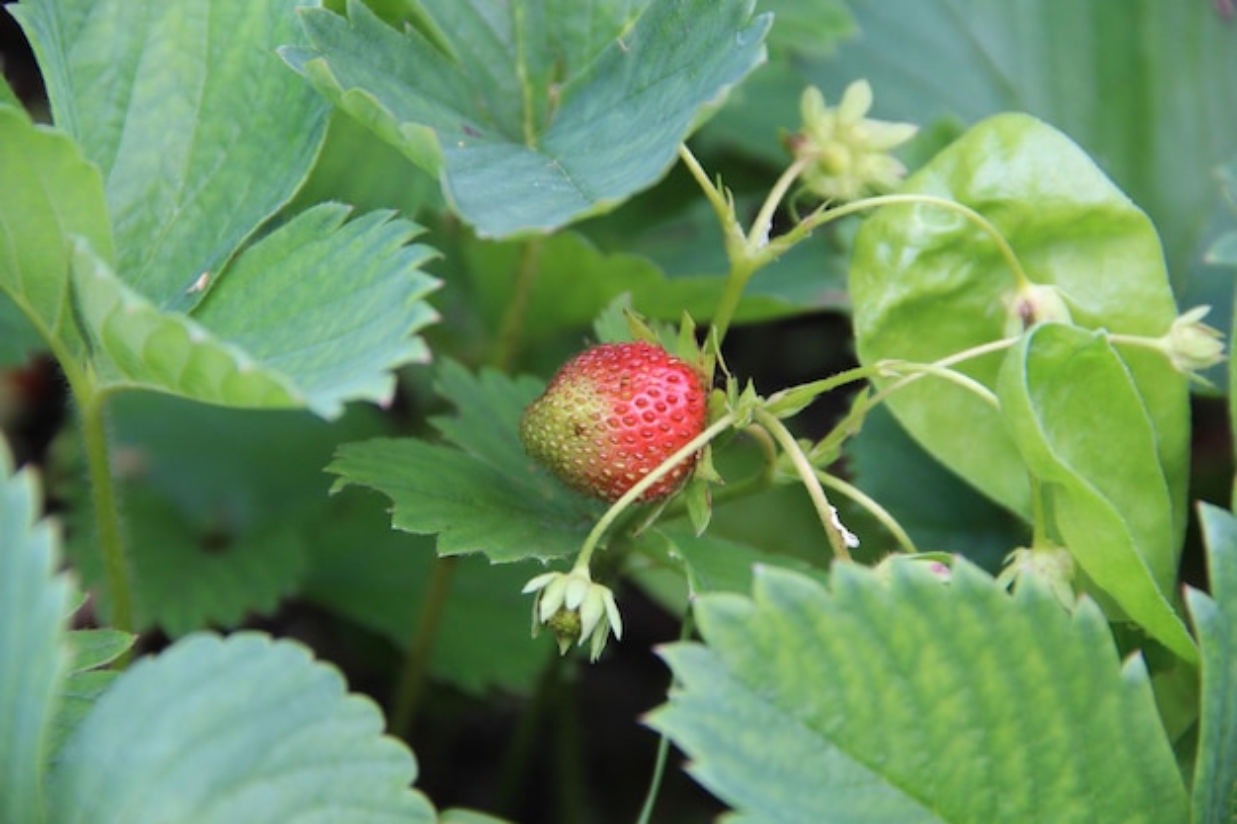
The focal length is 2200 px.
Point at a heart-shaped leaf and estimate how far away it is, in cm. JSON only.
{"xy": [977, 289], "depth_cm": 31.4}
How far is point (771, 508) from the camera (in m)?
0.391
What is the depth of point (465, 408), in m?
0.326
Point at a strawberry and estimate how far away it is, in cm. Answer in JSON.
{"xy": [617, 419], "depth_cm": 29.0}
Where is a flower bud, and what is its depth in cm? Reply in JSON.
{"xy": [846, 145], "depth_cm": 31.7}
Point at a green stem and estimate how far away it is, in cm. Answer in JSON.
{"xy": [900, 200], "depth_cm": 29.8}
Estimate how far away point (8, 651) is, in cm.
24.2
